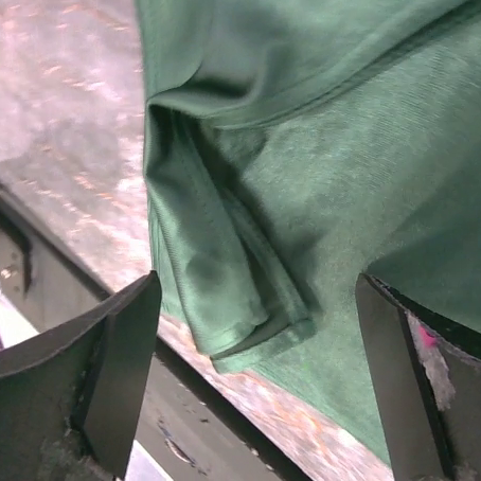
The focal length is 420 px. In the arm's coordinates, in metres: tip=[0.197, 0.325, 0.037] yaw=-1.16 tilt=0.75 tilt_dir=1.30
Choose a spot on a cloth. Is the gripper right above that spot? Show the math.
Cloth: pixel (398, 128)
Spot straight below the gripper: (295, 258)
Offset right in the image ≈ 0.035 m
Offset up in the image ≈ 0.056 m
Image right, in the arm's axes = (cos(yaw), sin(yaw)) = (cos(-1.16), sin(-1.16)) = (0.399, -0.917)
Image up, in the arm's axes = (-sin(yaw), cos(yaw)) = (0.917, 0.399)
Move = offset right × image right + offset up × image up = 0.035 × (0.399, -0.917) + 0.056 × (0.917, 0.399) = (0.065, -0.010) m
Goal = tip + move = (0.197, 0.325) + (0.065, -0.010) = (0.262, 0.315) m
Length of the move = √(0.065² + (-0.010)²) = 0.066 m
Lined up (within 0.02 m)? 0.066 ≥ 0.02, so no
